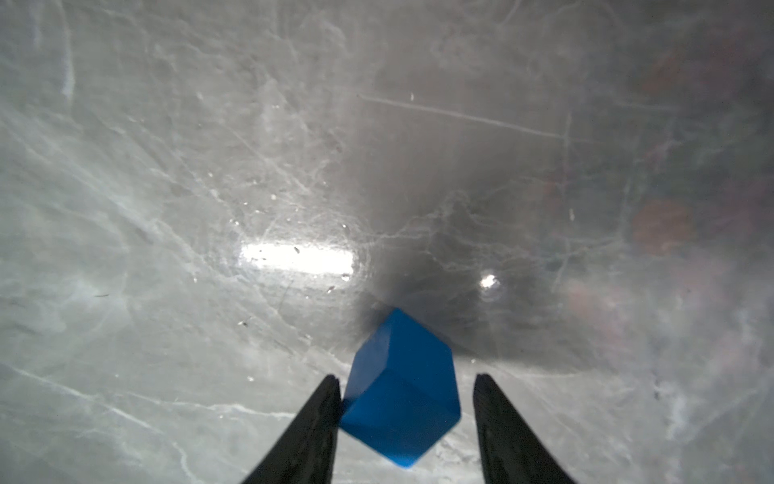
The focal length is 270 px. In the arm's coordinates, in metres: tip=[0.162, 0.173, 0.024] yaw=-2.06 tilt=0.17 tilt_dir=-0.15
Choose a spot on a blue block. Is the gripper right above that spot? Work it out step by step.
Blue block: pixel (402, 389)
Where the gripper would land: (406, 395)
Gap right in the picture ≈ -0.001 m
Gap up in the picture ≈ 0.012 m
Picture right, in the arm's axes = (cos(yaw), sin(yaw)) = (cos(-2.06), sin(-2.06)) = (-0.470, -0.883)
Picture up, in the arm's axes = (-sin(yaw), cos(yaw)) = (0.883, -0.470)
Move = gap right × picture right + gap up × picture up = -0.001 × (-0.470, -0.883) + 0.012 × (0.883, -0.470) = (0.011, -0.005) m
Goal = tip + move = (0.162, 0.173) + (0.011, -0.005) = (0.173, 0.168) m
Length of the move = √(0.011² + (-0.005)²) = 0.012 m
Lined up (within 0.02 m)? 0.012 < 0.02, so yes
